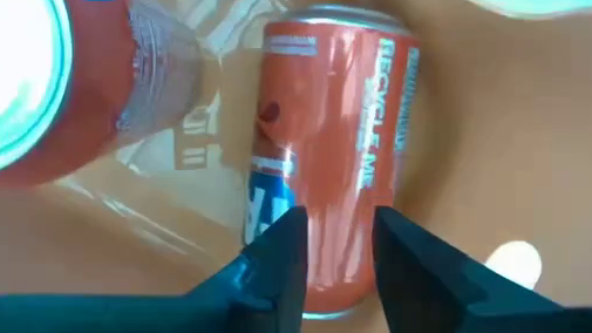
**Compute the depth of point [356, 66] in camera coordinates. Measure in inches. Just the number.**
4.9

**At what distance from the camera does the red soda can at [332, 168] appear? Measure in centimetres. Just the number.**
13.1

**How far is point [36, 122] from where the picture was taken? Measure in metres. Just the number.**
0.070

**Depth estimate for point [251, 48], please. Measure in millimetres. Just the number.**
191

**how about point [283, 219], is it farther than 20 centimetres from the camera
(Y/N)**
N

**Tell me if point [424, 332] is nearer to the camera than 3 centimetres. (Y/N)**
N

